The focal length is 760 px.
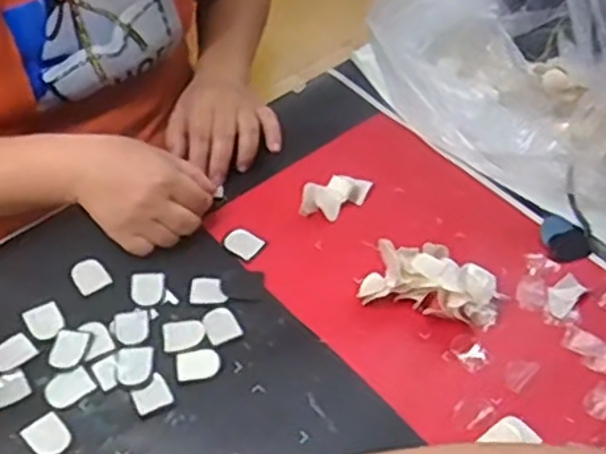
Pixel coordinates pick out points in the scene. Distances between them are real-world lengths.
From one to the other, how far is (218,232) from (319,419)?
7.45 inches

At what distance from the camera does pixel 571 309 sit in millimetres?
585

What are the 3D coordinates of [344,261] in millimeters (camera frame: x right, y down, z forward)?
(34, 28, 618)

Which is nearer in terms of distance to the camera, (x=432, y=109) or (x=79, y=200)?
(x=79, y=200)

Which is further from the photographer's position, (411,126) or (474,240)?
(411,126)

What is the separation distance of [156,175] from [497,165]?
286 millimetres

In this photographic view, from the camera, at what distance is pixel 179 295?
59.6 cm

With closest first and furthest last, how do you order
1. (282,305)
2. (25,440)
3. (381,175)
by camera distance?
(25,440), (282,305), (381,175)

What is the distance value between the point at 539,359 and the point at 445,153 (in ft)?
0.744

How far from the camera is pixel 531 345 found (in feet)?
1.850

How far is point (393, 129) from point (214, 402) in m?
0.330

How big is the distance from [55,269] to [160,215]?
0.302ft

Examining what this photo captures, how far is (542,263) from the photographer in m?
0.616

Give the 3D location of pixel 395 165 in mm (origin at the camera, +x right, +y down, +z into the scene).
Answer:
(86, -57, 691)

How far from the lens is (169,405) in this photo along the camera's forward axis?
530 mm

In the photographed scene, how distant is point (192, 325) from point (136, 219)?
0.094 metres

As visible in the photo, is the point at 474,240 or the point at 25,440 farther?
the point at 474,240

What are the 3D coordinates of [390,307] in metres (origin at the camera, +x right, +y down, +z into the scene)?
(0.067, 0.061, 0.579)

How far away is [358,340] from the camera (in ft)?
1.848

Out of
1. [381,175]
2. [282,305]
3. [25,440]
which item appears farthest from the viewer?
[381,175]

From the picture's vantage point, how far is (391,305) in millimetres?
579

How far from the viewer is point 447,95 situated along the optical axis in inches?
26.92

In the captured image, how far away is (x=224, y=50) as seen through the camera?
75.1 cm
